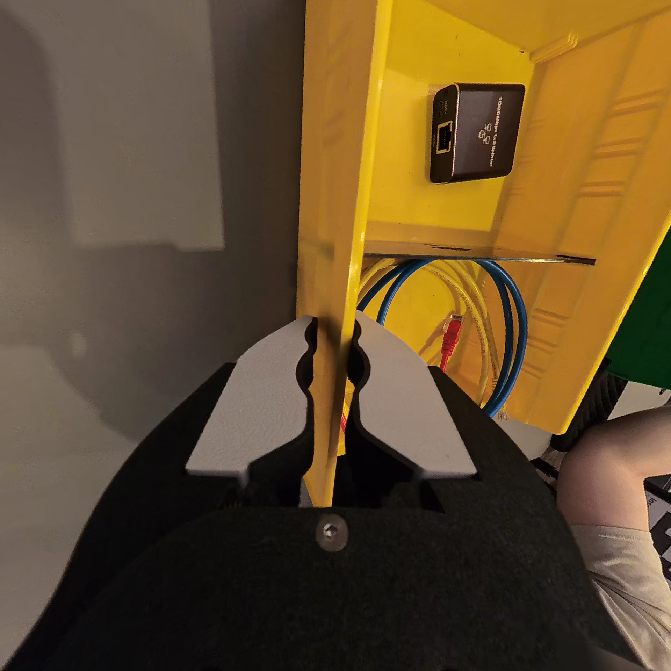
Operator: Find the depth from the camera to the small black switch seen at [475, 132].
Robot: 18.1 cm
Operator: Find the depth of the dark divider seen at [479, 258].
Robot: 16.4 cm
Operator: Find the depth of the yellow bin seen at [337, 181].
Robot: 11.1 cm
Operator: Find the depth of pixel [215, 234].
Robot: 16.4 cm
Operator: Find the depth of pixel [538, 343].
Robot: 23.3 cm
